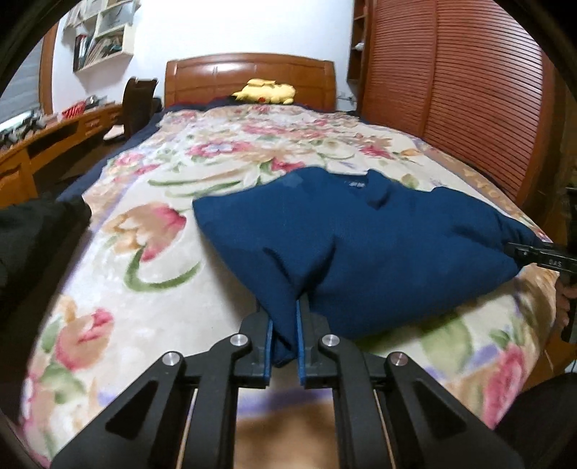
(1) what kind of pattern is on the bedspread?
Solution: a floral print
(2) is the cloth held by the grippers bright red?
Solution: no, it's dark blue
(3) In this photo, does the flowered bed @ [144, 318] lie less than 270 mm from the point the shot was taken from? Answer yes or no.
Solution: yes
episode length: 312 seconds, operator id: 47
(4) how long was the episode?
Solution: 312 seconds
(5) depth of the point at [364, 273]
Measure in mm. Leave out the unit.
Solution: 133
(6) Give the depth of the point at [123, 159] relative to the camera. Measure in mm. Leave out the unit.
Solution: 561
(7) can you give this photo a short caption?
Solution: robot grippers handling a navy cloth in a bedroom
